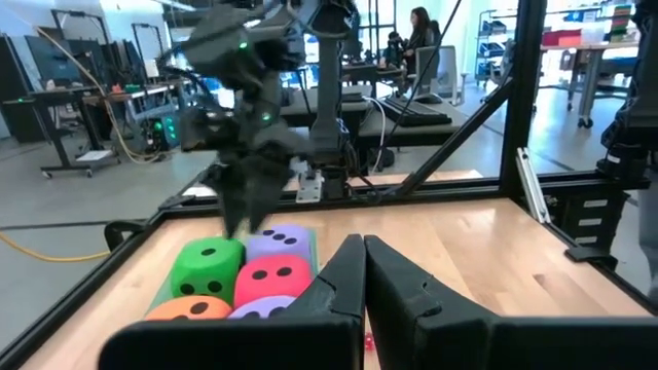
- How far does the camera sit from point column 140, row 313? Use cm.
- 44.2 cm.
- For this image, is the camera closer to point column 251, row 162 or not, when compared with point column 482, row 205?
- Yes.
- For this image, determine the depth of point column 294, row 145. Use cm.
- 33.1 cm.
- Give me the depth of point column 83, row 333. Use cm.
- 41.5 cm.
